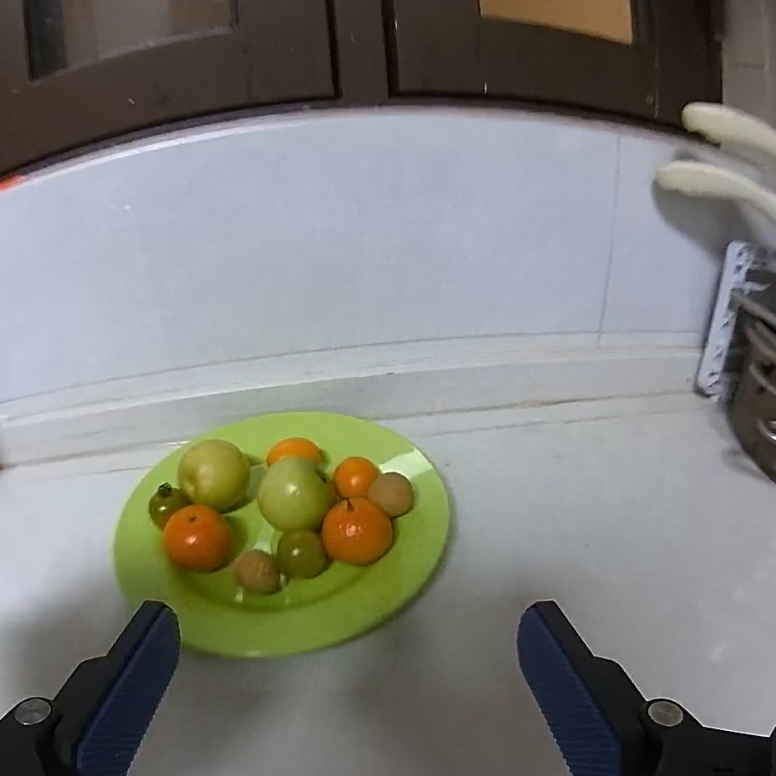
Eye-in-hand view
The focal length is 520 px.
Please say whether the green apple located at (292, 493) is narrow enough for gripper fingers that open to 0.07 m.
yes
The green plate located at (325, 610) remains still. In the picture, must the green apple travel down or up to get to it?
down
